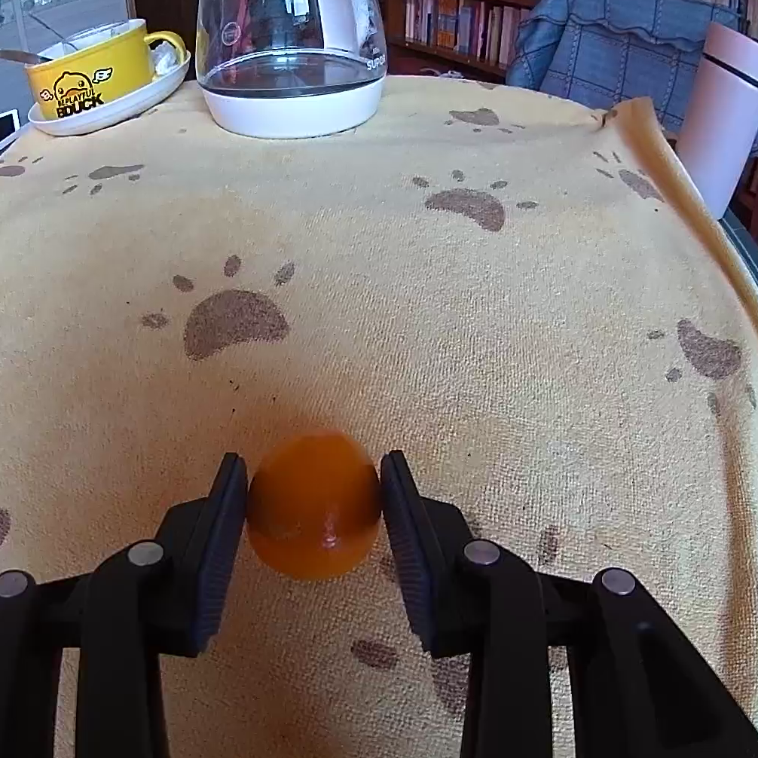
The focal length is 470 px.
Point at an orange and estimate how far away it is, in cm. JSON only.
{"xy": [315, 490], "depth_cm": 9.5}
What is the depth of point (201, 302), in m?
0.20
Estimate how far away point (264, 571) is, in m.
0.13
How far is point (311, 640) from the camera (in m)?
0.11
